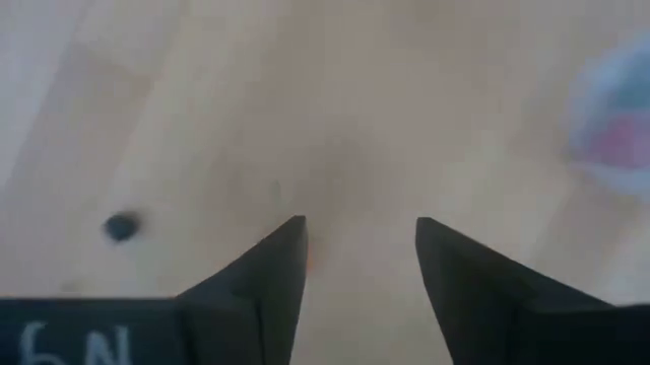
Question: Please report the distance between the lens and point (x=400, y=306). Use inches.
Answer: Approximately 7.6 inches.

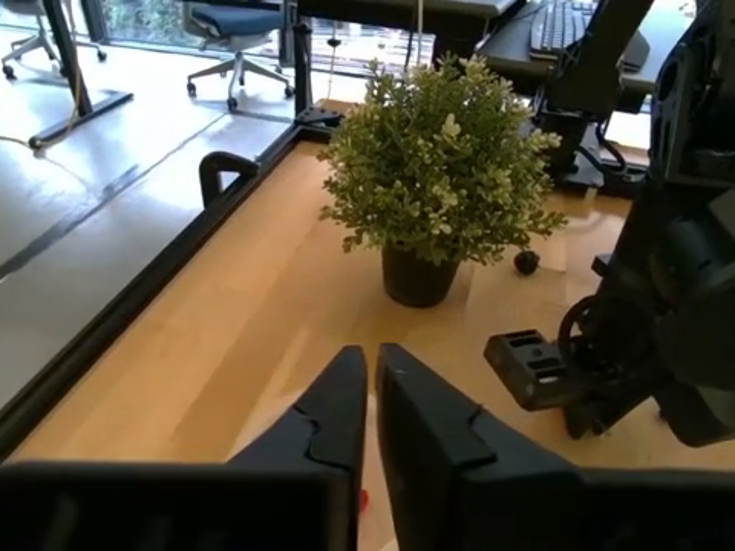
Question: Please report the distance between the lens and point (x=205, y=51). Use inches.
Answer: Approximately 133.4 inches.

